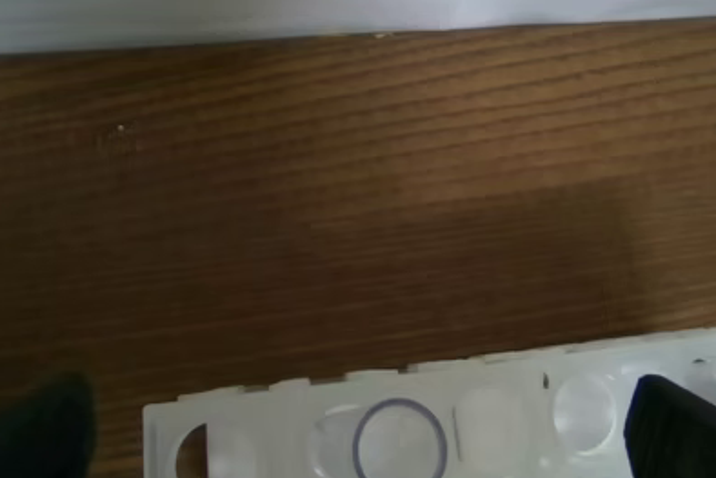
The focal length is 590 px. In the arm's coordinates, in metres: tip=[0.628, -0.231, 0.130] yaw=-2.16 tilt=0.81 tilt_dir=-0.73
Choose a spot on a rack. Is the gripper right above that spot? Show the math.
Rack: pixel (515, 411)
Going straight down, the gripper lands at: (341, 407)
Gap right in the picture ~ 0.040 m
Gap up in the picture ~ 0.001 m
Picture right, in the arm's axes = (cos(yaw), sin(yaw)) = (cos(-2.16), sin(-2.16)) = (-0.556, -0.831)
Picture up, in the arm's axes = (-sin(yaw), cos(yaw)) = (0.831, -0.556)
Move = gap right * picture right + gap up * picture up = 0.040 * (-0.556, -0.831) + 0.001 * (0.831, -0.556) = (-0.021, -0.034) m
Target = tip + move = (0.628, -0.231) + (-0.021, -0.034) = (0.607, -0.265) m
Distance to move = sqrt((-0.021)**2 + (-0.034)**2) = 0.040 m
Lined up (within 0.02 m)? 0.040 >= 0.02, so no
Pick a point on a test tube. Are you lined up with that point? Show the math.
Test tube: pixel (397, 446)
Going straight down, the gripper lands at: (341, 407)
Gap right in the picture ~ 0.013 m
Gap up in the picture ~ -0.008 m
Picture right, in the arm's axes = (cos(yaw), sin(yaw)) = (cos(-2.16), sin(-2.16)) = (-0.556, -0.831)
Picture up, in the arm's axes = (-sin(yaw), cos(yaw)) = (0.831, -0.556)
Move = gap right * picture right + gap up * picture up = 0.013 * (-0.556, -0.831) + (-0.008) * (0.831, -0.556) = (-0.014, -0.006) m
Target = tip + move = (0.628, -0.231) + (-0.014, -0.006) = (0.614, -0.237) m
Distance to move = sqrt((-0.014)**2 + (-0.006)**2) = 0.015 m
Lined up (within 0.02 m)? 0.015 < 0.02, so yes
